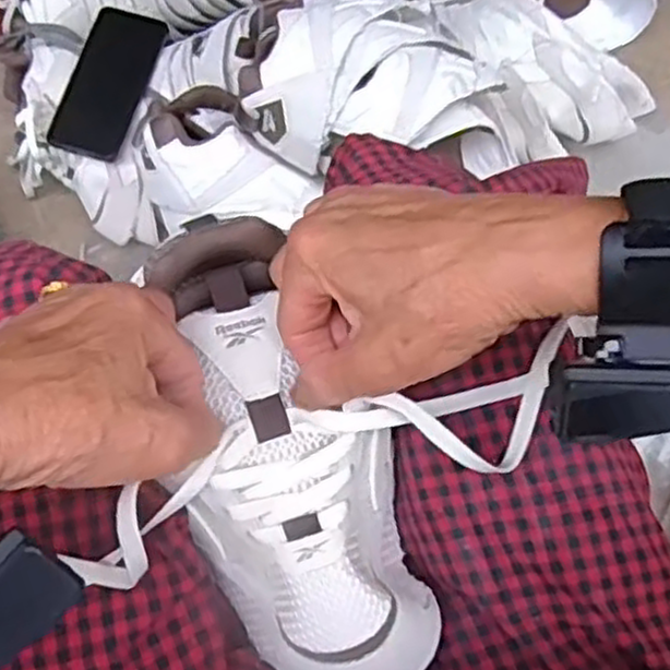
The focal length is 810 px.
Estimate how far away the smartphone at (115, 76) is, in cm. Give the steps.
Edge pixels: (138, 13), (78, 155)
True span across the line of sight ≈ 15.3 cm
Apparent span = √((138 - 78)² + (155 - 13)²) = 154 px
Distance from the camera = focal length · true span / apparent span = 810 · 15.3 / 154 = 80.5 cm
